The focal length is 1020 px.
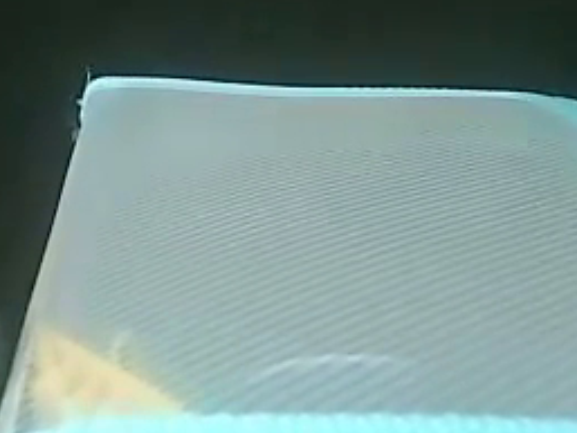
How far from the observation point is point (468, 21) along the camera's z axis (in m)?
0.282

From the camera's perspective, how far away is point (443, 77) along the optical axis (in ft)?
0.909

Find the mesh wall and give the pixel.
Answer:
(380, 250)

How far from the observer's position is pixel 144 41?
266 millimetres

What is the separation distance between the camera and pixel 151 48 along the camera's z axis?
0.874 feet

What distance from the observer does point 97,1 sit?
0.874 feet
